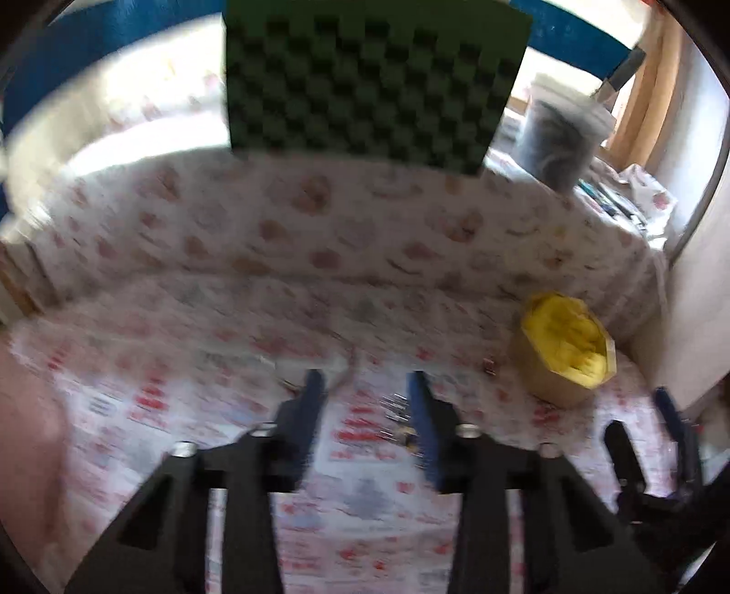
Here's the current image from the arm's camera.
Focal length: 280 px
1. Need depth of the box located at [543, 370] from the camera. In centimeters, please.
21.7 cm.
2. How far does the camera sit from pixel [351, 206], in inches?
8.0 in.
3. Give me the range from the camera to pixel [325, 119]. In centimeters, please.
12.9 cm.
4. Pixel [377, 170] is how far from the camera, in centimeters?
17.9 cm.
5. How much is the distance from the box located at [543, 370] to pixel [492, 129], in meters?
0.207 m.
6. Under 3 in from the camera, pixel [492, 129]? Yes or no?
No.
